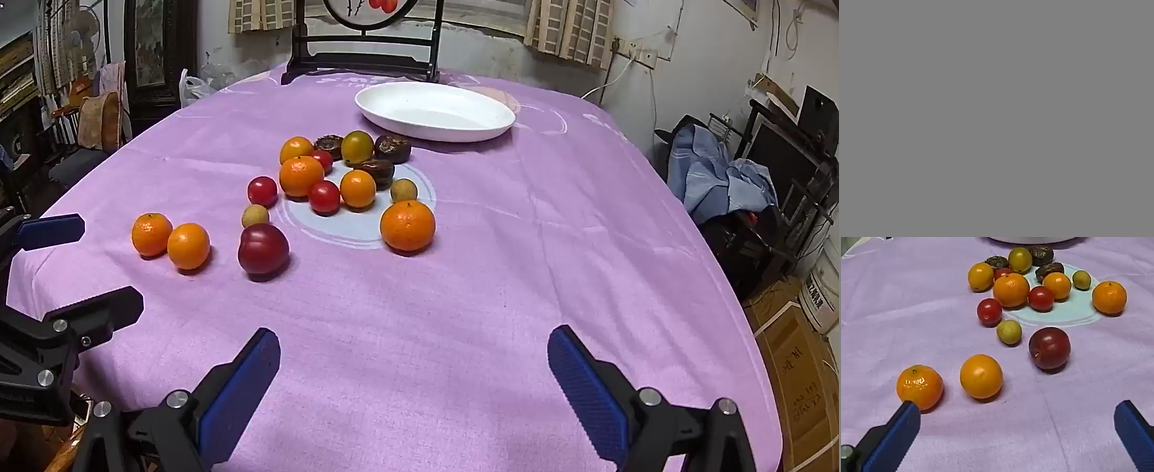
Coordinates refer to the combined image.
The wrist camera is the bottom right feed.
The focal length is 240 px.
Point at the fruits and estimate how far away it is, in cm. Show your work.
Location: (1016, 289)
Opposite edges: (994, 296), (1029, 286)
Size in the image = sqrt((1029 - 994)^2 + (296 - 286)^2) = 36 px
True size ≈ 4.4 cm
Depth = focal length * true size / size in the image = 240 * 4.4 / 36 = 29.3 cm
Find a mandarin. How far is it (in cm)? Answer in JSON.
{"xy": [920, 387], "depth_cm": 18.1}
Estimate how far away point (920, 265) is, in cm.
39.5
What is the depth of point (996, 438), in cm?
17.0
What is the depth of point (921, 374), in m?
0.189
